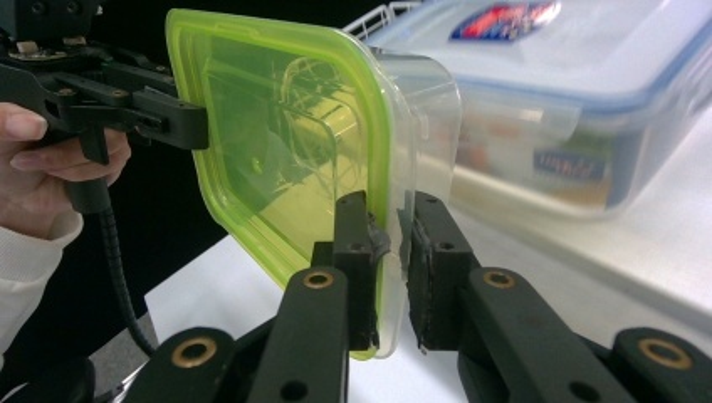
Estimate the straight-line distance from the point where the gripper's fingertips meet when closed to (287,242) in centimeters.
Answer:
11.6

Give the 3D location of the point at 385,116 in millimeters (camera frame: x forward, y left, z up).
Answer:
(89, -7, 21)

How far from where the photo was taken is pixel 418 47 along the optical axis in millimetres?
226

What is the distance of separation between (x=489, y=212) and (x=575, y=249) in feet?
0.339

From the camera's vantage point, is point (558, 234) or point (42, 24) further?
point (558, 234)

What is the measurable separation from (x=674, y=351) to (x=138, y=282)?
53.65 inches

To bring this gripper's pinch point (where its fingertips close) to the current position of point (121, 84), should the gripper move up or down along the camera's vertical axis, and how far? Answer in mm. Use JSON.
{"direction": "up", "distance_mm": 78}

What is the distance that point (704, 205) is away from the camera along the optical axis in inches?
14.80

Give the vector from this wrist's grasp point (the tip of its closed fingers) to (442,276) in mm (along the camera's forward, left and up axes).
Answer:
(-38, -9, -9)

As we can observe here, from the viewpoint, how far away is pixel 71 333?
1.163m

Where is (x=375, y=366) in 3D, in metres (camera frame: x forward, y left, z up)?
(0.369, -0.020, -0.168)

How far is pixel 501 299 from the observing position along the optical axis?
6.3cm

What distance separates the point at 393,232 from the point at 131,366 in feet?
5.396

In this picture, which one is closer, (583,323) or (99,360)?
(583,323)

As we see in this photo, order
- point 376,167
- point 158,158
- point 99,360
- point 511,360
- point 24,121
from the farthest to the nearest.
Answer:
point 99,360, point 158,158, point 24,121, point 376,167, point 511,360

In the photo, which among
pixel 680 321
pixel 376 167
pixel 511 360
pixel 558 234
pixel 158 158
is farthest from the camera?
pixel 158 158

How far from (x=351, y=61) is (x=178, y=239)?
4.015 ft

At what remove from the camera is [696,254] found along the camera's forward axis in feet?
1.121

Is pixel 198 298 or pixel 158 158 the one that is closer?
pixel 198 298

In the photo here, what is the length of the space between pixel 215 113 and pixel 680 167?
49.7cm

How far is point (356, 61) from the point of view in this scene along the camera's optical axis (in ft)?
0.304

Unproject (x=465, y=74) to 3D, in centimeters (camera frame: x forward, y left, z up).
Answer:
(18.5, -5.6, 6.4)

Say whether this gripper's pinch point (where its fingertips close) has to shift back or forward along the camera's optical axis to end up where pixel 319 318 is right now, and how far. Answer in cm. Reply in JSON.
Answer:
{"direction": "back", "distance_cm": 5.4}

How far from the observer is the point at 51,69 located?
20.2cm

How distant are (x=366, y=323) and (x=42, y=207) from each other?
301 millimetres

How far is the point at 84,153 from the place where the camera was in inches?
8.42

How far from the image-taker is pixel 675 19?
156 millimetres
